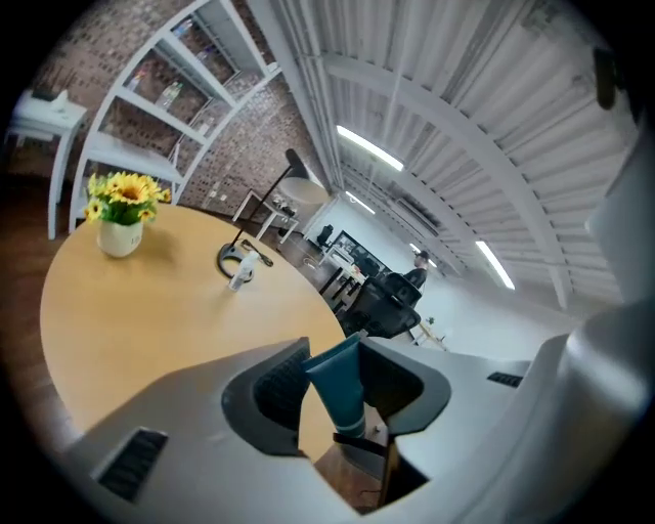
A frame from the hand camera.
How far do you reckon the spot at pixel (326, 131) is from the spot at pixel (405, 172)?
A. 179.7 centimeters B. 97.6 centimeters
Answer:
A
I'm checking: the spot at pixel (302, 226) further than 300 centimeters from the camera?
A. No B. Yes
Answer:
B
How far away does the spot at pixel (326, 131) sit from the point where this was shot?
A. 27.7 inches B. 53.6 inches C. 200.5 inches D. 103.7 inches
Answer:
D
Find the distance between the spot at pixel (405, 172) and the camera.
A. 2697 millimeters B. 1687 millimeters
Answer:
A
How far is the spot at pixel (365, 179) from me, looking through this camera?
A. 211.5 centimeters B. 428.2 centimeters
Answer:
B
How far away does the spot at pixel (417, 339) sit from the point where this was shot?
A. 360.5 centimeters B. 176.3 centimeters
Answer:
A
